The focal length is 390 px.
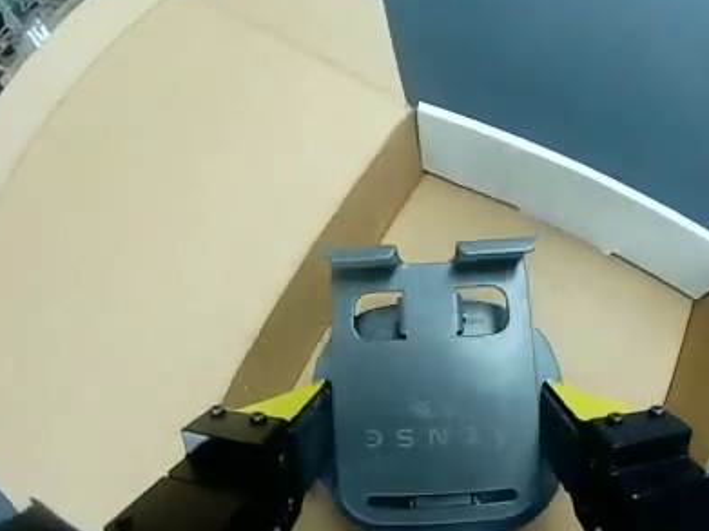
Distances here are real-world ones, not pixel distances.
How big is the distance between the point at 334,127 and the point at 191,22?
0.091 meters

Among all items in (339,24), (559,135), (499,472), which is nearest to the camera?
(499,472)

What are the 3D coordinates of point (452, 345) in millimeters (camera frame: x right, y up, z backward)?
(27, -22, -102)

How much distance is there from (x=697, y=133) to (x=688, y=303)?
11.6cm

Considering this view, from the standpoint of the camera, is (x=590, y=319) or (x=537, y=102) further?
(x=537, y=102)

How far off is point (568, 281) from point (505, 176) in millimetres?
51

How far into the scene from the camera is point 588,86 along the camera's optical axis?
173 mm

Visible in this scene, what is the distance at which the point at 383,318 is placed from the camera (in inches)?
4.48

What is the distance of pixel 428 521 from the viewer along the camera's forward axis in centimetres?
9.0

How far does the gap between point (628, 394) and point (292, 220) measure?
0.468 feet

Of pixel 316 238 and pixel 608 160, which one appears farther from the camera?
pixel 608 160

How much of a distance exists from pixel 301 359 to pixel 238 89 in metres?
0.106

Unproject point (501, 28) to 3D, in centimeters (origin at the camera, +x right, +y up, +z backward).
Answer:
(8.9, 15.9, -20.3)

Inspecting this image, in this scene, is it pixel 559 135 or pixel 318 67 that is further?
pixel 559 135

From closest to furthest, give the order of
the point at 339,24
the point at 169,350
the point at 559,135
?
the point at 169,350
the point at 339,24
the point at 559,135

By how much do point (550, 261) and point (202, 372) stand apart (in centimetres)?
13.8

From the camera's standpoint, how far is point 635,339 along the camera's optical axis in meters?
0.122

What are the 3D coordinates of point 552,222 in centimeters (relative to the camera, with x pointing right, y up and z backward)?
(8.2, 1.8, -14.3)

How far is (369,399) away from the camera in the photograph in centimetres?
10.2

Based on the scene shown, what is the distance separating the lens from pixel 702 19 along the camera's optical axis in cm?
18.0

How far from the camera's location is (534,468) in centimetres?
8.6

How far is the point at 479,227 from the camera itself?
0.154 metres

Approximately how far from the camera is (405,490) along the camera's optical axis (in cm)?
9.3
